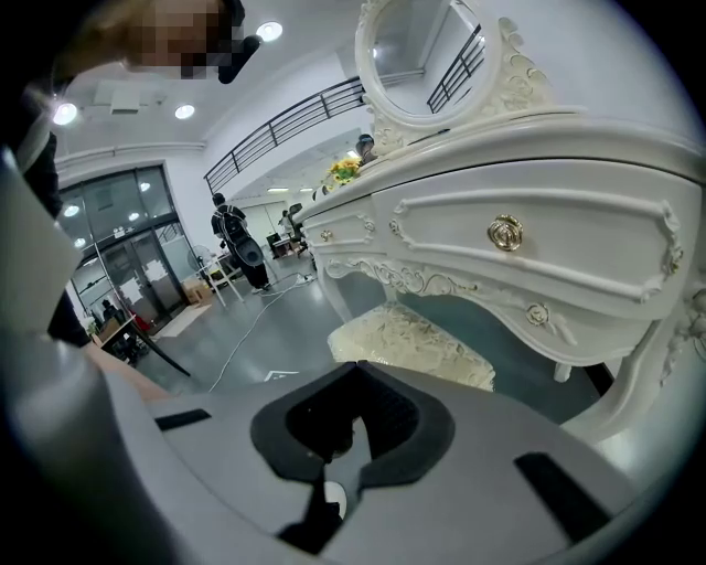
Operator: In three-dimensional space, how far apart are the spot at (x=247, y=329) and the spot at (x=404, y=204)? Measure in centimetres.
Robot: ~190.6 cm
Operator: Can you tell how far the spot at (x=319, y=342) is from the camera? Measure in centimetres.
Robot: ~112.0 cm
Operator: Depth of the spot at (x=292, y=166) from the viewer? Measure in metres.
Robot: ~3.836 m
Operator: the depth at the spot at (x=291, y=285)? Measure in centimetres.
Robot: ~234.0 cm
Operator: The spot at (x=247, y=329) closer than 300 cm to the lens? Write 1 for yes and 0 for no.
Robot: 1
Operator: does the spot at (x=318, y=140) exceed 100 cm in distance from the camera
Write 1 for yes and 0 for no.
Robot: 1
